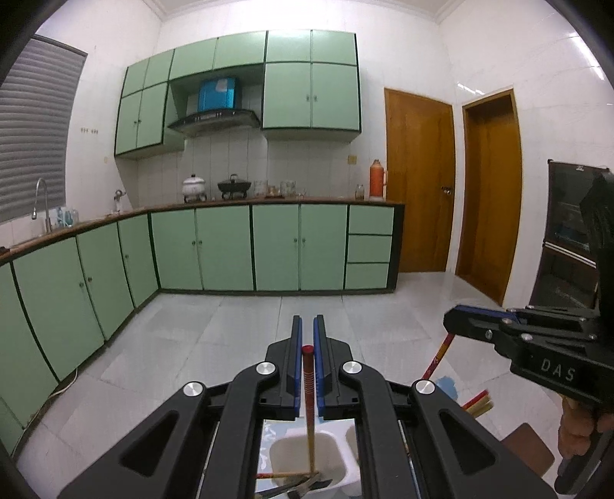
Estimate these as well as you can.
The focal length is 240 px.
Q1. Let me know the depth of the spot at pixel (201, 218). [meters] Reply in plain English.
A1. The depth is 1.72 m.

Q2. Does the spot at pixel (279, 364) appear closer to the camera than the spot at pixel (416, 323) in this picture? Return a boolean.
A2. true

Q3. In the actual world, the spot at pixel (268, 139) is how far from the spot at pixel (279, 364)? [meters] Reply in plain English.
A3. About 2.25 m, straight-line.

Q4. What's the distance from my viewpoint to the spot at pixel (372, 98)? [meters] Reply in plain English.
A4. Its depth is about 1.92 m.

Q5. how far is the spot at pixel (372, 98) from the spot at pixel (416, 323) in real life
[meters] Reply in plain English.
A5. Just about 2.15 m.

